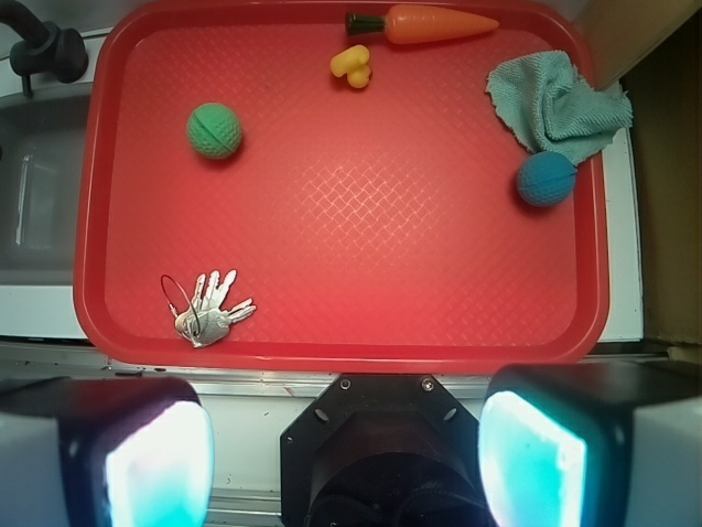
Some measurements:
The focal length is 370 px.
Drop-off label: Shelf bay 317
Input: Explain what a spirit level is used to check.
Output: A spirit level is used to check whether a surface is level or upright.
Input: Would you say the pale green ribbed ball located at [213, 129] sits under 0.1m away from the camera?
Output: No.
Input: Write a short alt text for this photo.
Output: A red tray seen from above holds a few small items spread around its edges.
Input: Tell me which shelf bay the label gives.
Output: The label gives shelf bay 317.
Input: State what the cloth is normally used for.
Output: It is normally used for wiping or drying surfaces.
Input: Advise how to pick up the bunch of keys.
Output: Grip the bunch or its ring firmly.
